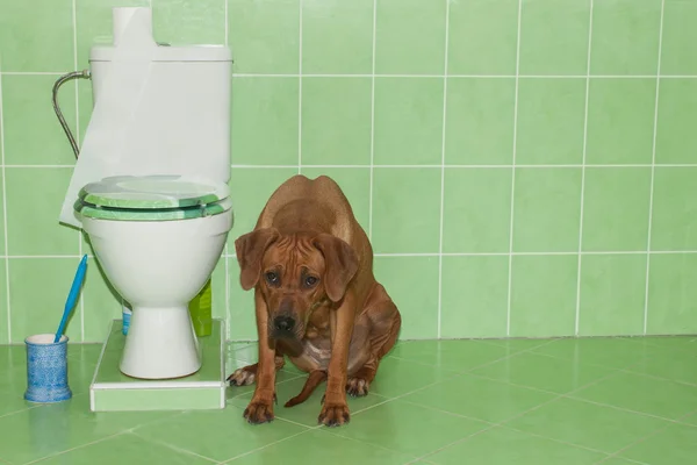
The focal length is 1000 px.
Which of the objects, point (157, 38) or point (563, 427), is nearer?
point (563, 427)

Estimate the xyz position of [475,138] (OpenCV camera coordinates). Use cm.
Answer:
(46, -34, 359)

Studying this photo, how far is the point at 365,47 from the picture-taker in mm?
3477

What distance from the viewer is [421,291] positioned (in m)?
3.66

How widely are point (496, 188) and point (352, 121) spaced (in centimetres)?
58

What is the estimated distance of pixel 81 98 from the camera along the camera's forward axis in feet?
11.2

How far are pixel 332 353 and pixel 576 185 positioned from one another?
50.3 inches

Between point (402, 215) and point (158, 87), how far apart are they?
976 mm

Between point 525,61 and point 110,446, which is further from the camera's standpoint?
point 525,61

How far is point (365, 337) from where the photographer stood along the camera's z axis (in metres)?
3.13

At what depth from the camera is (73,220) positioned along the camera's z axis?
337 cm

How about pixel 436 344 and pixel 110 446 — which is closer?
pixel 110 446

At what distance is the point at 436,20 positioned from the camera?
348 cm

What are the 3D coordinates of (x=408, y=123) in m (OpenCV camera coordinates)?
(0.21, -0.39, 3.54)

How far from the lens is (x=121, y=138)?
3.28m

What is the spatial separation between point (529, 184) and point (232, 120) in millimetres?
1094

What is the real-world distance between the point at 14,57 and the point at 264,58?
838mm

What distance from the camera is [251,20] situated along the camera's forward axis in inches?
135

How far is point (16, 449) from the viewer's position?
8.50 feet

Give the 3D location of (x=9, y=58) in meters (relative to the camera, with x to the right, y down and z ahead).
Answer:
(-1.14, -0.58, 3.36)

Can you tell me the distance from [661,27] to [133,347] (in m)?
2.16
